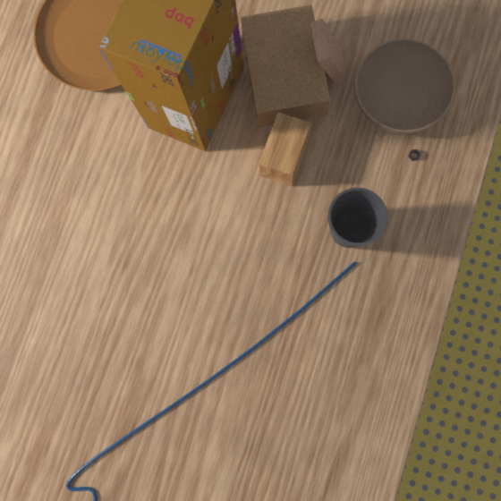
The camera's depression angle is 81 deg.
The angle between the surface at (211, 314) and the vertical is 90 deg.
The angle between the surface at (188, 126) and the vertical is 0 deg.
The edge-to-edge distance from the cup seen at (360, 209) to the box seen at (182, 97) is 177 millimetres.
